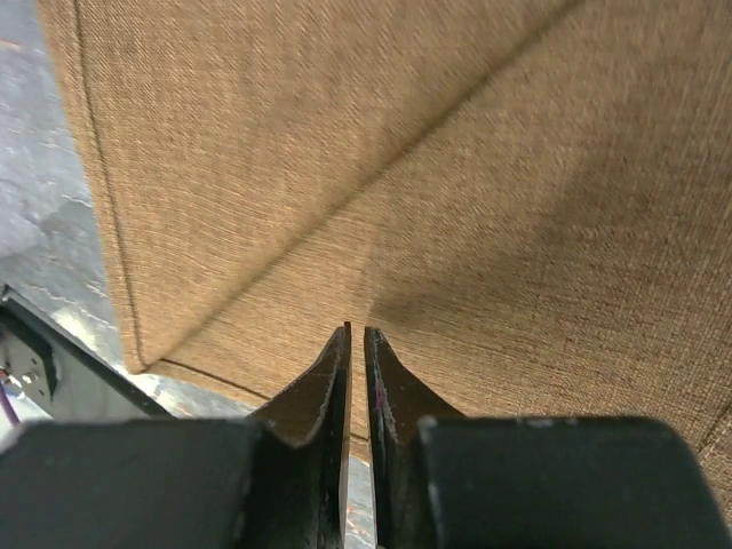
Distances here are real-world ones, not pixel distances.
**Question:** need distance point (80,451) to point (380,213)
**Answer:** About 11.5 centimeters, straight-line.

**Question:** What is the distance between the camera and point (149,361)?
**Answer:** It's roughly 23.1 centimeters from the lens.

**Question:** Estimate the distance between the camera and point (380,213).
**Answer:** About 14.1 centimeters.

**Question:** Distance to point (479,374) exceeds distance to point (80,451) by how much?
**Answer:** The gap is 11.8 centimeters.

**Question:** So how far away from us is point (101,344) in this picture?
**Answer:** Depth: 28.4 centimeters.

**Question:** Does the camera see point (683,388) at a greater distance than point (662,150)? Return a boolean.
**Answer:** True

